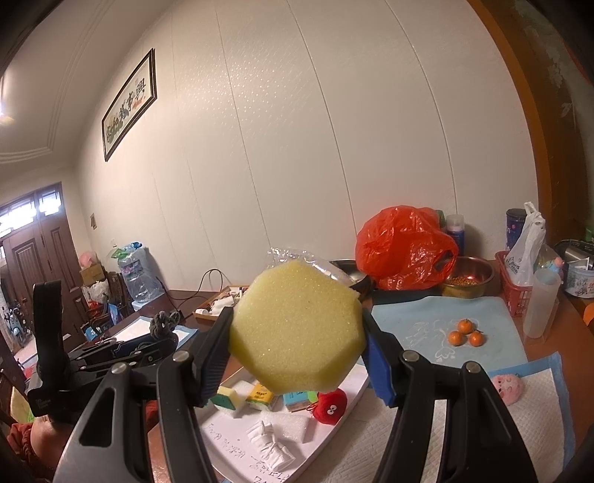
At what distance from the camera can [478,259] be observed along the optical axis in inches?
21.12

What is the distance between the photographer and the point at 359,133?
27.84 inches

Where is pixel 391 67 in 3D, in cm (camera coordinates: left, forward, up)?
(-33.8, 55.8, 64.5)

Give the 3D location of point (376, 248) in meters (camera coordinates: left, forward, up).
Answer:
(-0.219, 0.590, 0.007)

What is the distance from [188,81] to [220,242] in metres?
0.950

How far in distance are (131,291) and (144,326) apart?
2.214 feet

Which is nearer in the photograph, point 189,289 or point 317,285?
point 317,285

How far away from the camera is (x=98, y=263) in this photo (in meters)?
2.449

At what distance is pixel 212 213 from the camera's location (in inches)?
44.00

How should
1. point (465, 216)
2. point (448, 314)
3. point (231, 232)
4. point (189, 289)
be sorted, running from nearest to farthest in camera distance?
point (448, 314) < point (465, 216) < point (231, 232) < point (189, 289)

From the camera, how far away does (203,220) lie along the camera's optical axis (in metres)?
1.163

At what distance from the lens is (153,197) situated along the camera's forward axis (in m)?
1.314

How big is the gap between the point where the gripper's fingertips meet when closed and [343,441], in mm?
312

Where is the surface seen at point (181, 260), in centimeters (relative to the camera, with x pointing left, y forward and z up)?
(75.0, 137.8, -6.3)

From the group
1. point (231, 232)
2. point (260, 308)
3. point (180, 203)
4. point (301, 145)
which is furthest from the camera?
point (180, 203)

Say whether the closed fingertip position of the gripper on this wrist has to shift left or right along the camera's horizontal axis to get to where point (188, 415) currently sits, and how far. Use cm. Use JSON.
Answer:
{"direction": "left", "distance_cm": 2.9}

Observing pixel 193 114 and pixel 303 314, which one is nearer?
pixel 303 314

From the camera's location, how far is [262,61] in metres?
0.729

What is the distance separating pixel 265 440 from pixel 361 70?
104.1cm

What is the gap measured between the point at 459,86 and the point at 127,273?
2178mm

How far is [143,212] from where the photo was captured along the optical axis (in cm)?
143.2

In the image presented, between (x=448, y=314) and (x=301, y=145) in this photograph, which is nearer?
(x=448, y=314)

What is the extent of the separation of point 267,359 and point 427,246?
0.556 metres

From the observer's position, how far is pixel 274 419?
323 mm

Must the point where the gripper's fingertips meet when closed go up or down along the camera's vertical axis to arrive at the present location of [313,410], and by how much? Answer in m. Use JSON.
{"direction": "down", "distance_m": 0.223}

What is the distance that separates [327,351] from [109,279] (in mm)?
3327

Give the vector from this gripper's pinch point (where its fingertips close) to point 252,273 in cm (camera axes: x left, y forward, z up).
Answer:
(21.5, 100.7, -7.7)
